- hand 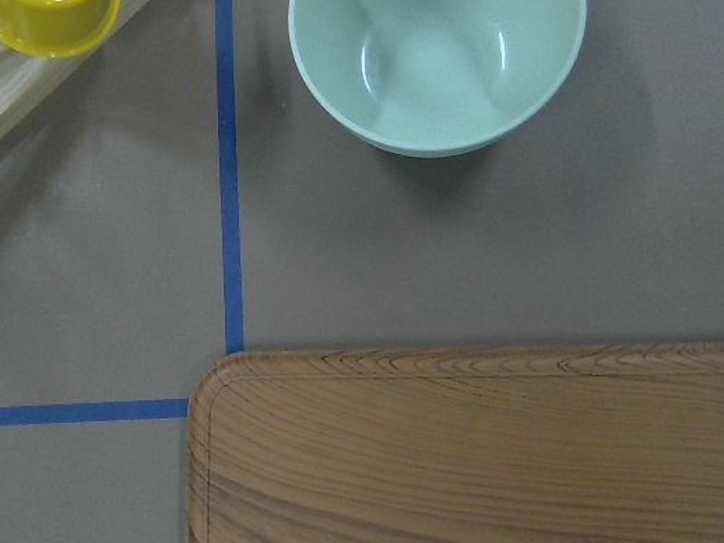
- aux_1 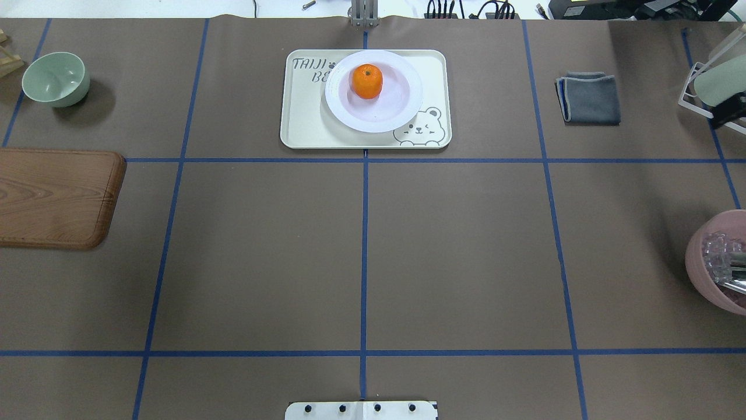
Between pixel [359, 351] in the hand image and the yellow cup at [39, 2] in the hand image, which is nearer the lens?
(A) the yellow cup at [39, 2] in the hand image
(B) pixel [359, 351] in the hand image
(A)

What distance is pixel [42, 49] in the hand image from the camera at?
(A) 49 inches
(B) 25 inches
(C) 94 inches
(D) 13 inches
(D)

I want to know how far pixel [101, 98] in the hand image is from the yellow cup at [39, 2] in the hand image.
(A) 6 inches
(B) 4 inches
(B)

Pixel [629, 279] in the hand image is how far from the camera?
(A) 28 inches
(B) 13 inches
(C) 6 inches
(B)

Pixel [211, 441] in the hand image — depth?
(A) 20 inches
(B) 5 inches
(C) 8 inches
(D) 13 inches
(D)

